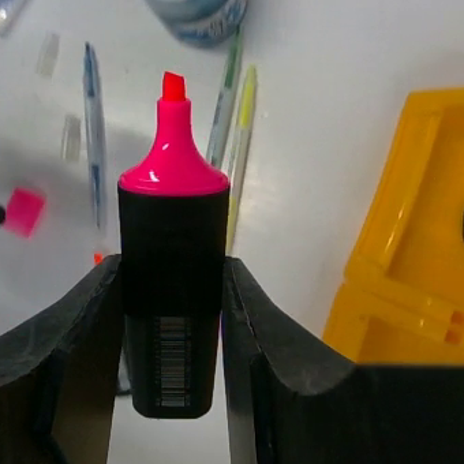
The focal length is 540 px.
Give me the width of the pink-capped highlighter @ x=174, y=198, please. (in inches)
1.0 inches

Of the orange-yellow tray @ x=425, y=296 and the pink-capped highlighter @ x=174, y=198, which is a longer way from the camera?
The orange-yellow tray

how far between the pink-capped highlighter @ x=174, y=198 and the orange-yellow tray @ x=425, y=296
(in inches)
7.5 inches

